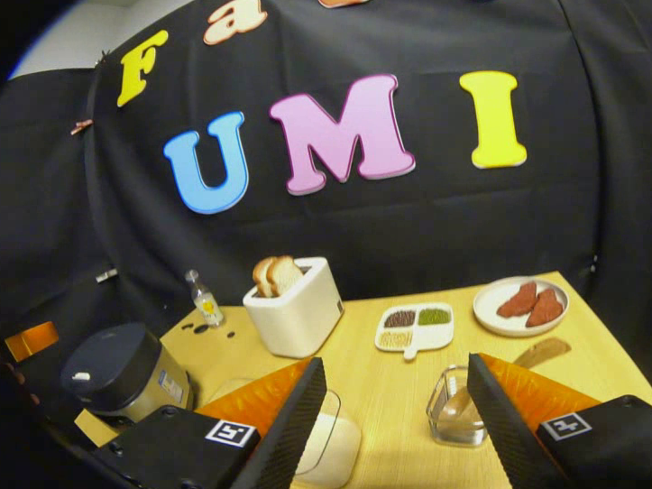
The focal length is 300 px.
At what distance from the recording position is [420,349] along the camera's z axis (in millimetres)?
479

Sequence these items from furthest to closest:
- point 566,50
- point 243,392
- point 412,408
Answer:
point 566,50, point 412,408, point 243,392

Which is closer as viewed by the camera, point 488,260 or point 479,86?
point 479,86

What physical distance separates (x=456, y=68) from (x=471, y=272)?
0.677 m

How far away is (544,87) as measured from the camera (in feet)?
1.763

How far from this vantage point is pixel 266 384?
4.57 inches

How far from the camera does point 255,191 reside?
32.34 inches

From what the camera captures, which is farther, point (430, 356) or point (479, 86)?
point (479, 86)

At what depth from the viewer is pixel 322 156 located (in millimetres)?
742

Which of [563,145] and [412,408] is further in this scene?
[563,145]

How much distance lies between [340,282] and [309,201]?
11.16 inches

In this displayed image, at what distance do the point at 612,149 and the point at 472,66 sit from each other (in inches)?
20.38

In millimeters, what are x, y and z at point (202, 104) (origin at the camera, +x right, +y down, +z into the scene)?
(-428, -489, 768)

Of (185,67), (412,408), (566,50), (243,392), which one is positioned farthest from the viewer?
(185,67)

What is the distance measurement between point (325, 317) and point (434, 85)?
720 millimetres

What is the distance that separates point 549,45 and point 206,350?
1.440m

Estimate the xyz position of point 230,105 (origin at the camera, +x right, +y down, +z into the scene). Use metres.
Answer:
(-0.316, -0.463, 0.752)

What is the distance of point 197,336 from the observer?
773 mm

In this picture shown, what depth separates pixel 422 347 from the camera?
0.479m

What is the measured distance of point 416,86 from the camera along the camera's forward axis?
0.633m

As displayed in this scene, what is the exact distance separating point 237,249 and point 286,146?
386mm

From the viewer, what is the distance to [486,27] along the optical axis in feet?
1.700

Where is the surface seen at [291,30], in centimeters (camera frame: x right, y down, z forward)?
(-15.6, -71.2, 63.6)
